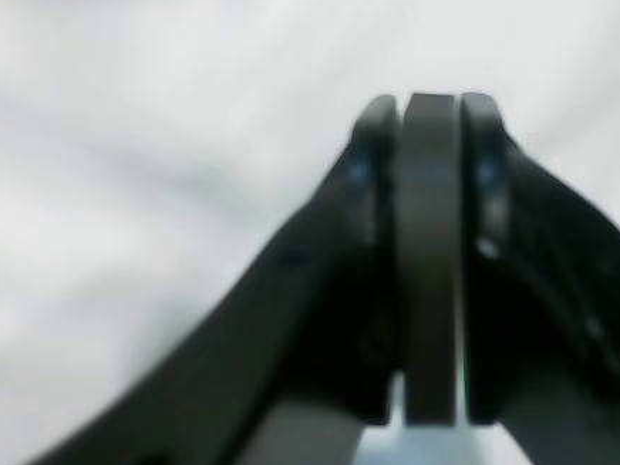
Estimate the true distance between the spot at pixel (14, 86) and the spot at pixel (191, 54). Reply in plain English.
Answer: The spot at pixel (14, 86) and the spot at pixel (191, 54) sit about 35 millimeters from each other.
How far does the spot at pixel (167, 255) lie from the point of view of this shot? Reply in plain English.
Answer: The depth of the spot at pixel (167, 255) is 188 millimeters.
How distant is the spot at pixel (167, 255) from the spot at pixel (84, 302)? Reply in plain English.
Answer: The distance of the spot at pixel (84, 302) from the spot at pixel (167, 255) is about 19 millimeters.
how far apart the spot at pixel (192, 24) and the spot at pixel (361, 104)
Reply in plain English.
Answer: The direct distance between the spot at pixel (192, 24) and the spot at pixel (361, 104) works out to 43 millimeters.
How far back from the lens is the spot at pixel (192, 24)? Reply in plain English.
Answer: The spot at pixel (192, 24) appears at a camera distance of 185 millimeters.
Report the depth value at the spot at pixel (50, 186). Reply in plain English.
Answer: In camera coordinates, the spot at pixel (50, 186) has a depth of 180 millimeters.
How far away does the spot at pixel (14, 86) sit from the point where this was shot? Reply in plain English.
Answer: Relative to the camera, the spot at pixel (14, 86) sits at a depth of 176 millimeters.
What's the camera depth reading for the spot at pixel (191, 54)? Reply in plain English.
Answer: From the viewpoint of this photo, the spot at pixel (191, 54) is 186 millimeters away.
